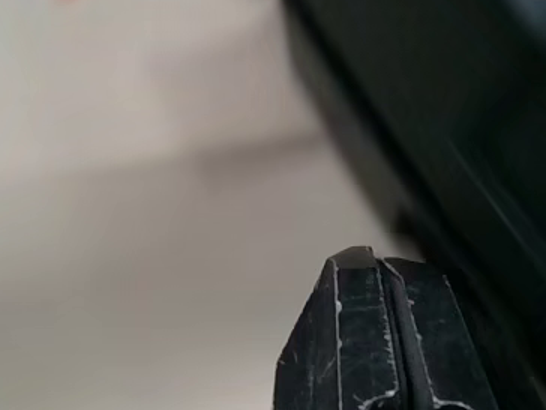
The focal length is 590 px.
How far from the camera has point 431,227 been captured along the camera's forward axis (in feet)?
0.28

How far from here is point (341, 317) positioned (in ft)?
0.23

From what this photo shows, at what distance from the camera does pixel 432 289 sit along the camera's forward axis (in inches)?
2.90

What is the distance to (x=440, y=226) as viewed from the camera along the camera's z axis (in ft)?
0.27

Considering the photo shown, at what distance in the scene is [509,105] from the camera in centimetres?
6.8

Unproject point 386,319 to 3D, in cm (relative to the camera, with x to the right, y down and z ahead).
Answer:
(1.4, 1.4, 7.0)

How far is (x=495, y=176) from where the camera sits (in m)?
0.07

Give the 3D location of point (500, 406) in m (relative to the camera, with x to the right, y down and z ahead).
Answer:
(0.023, 0.020, 0.057)

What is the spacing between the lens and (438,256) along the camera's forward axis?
82 mm

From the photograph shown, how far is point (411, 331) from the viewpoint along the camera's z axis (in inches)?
2.64

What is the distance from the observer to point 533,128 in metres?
0.07

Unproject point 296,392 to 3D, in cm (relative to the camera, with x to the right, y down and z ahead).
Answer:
(0.3, 2.0, 6.4)
